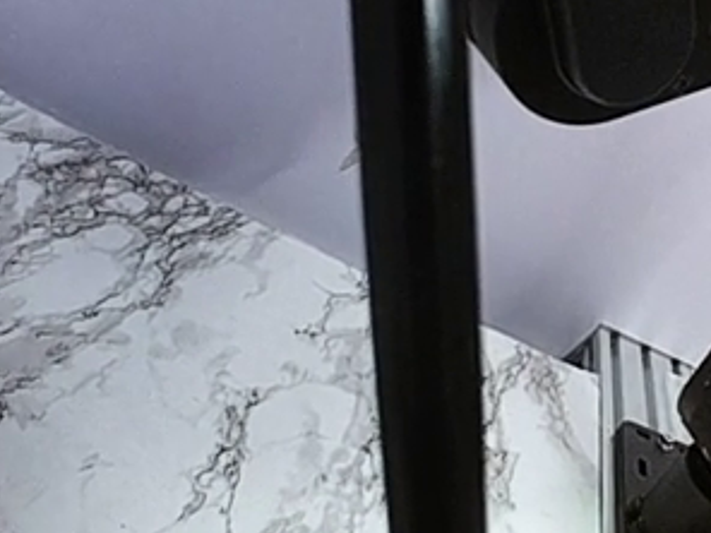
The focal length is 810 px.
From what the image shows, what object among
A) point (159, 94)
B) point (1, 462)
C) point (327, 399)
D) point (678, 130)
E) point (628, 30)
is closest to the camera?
point (628, 30)

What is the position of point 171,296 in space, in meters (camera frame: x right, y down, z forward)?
(-0.109, 0.019, 0.476)

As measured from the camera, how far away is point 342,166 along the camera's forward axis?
59.9cm

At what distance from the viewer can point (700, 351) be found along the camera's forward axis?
2.073ft

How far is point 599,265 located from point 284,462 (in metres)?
0.318

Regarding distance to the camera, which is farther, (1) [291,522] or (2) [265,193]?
(2) [265,193]

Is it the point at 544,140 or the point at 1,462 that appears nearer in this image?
the point at 1,462

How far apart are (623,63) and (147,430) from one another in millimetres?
304

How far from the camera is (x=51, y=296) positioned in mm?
436

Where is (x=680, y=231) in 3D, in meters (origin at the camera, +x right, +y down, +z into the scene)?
(0.247, -0.024, 0.582)

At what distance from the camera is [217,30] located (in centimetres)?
56.6

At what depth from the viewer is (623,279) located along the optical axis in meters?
0.612

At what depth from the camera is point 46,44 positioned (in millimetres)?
602

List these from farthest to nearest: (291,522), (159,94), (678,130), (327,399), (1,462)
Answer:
(159,94)
(678,130)
(327,399)
(291,522)
(1,462)

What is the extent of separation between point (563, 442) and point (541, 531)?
8.1 centimetres

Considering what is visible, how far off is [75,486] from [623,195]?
0.425 meters

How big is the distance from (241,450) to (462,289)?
368 mm

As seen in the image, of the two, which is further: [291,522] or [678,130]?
[678,130]

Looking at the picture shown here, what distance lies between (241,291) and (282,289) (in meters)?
0.030

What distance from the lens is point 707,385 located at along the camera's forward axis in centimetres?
38.5

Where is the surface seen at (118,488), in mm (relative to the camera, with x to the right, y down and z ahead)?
(-109, 103, 355)

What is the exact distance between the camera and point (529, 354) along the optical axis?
0.557m

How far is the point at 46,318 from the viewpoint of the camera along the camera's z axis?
42.2 cm
